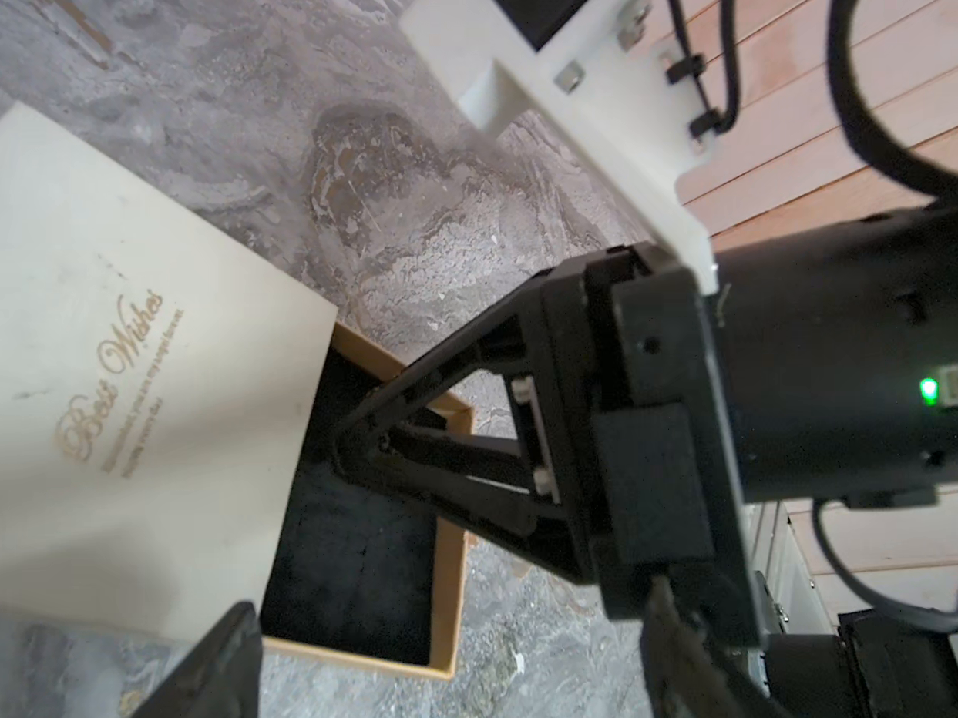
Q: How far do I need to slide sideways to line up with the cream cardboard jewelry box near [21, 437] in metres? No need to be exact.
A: 0.08 m to the left
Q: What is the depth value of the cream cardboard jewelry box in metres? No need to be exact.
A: 0.10 m
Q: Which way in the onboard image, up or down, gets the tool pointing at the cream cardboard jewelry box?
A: up
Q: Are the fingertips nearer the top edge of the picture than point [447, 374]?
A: no
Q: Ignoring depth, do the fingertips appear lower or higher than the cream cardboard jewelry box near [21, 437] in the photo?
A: lower
